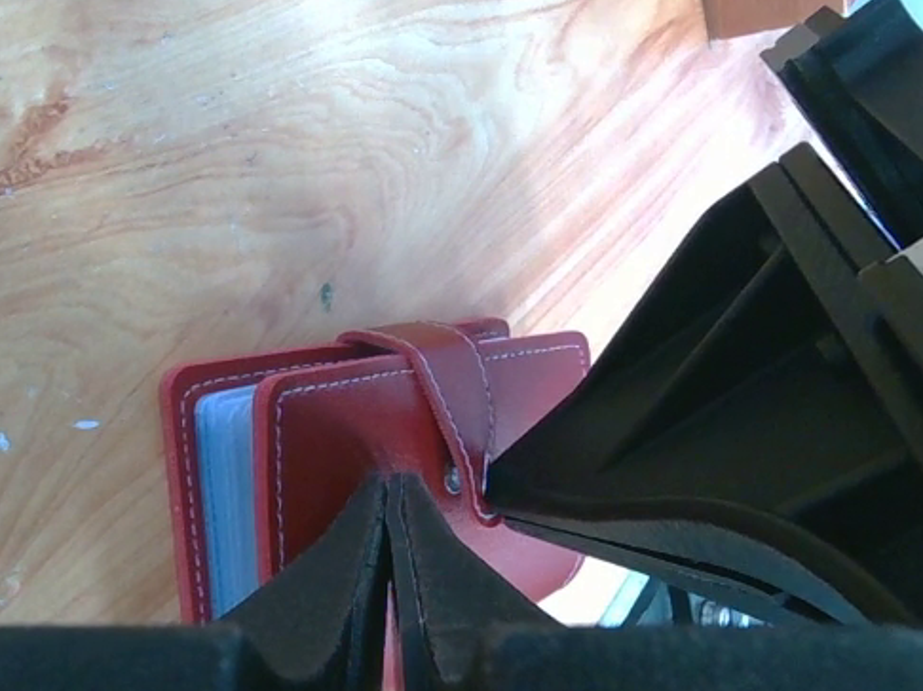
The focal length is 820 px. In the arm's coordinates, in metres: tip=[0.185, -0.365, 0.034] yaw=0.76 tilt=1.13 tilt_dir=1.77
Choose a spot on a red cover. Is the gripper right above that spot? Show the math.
Red cover: at (418, 407)
Where the gripper would land: (386, 487)
Error right in the picture ≈ 0.011 m
Error up in the picture ≈ 0.014 m
Picture right, in the arm's axes = (cos(yaw), sin(yaw)) = (cos(0.76), sin(0.76)) = (0.725, 0.689)
Picture up, in the arm's axes = (-sin(yaw), cos(yaw)) = (-0.689, 0.725)
Move = error right × picture right + error up × picture up = 0.011 × (0.725, 0.689) + 0.014 × (-0.689, 0.725) = (-0.002, 0.018) m
Target = tip + move = (0.185, -0.365) + (-0.002, 0.018) = (0.183, -0.347) m
Distance to move = √((-0.002)² + 0.018²) = 0.018 m
Lined up (within 0.02 m)? 0.018 < 0.02, so yes
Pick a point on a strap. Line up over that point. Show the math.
Strap: at (439, 350)
Where the gripper would land: (386, 487)
Error right in the picture ≈ 0.015 m
Error up in the picture ≈ 0.026 m
Picture right, in the arm's axes = (cos(yaw), sin(yaw)) = (cos(0.76), sin(0.76)) = (0.725, 0.689)
Picture up, in the arm's axes = (-sin(yaw), cos(yaw)) = (-0.689, 0.725)
Move = error right × picture right + error up × picture up = 0.015 × (0.725, 0.689) + 0.026 × (-0.689, 0.725) = (-0.007, 0.029) m
Target = tip + move = (0.185, -0.365) + (-0.007, 0.029) = (0.178, -0.336) m
Distance to move = √((-0.007)² + 0.029²) = 0.030 m
Lined up already (within 0.02 m)? 0.030 ≥ 0.02, so no
